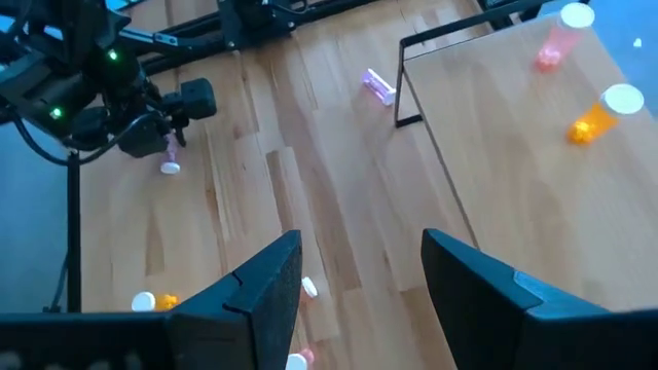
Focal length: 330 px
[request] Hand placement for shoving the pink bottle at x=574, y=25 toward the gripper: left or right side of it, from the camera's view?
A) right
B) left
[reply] A)
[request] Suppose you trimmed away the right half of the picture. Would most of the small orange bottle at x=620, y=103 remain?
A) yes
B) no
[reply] B)
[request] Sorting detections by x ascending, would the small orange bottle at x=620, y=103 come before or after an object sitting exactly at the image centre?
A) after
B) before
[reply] A)
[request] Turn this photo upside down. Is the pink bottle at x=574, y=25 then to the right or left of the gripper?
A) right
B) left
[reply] B)
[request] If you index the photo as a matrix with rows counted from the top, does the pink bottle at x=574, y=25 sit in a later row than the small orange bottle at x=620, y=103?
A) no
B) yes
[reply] A)
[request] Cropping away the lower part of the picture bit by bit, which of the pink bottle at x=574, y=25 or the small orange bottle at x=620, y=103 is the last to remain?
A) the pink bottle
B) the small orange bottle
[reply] A)
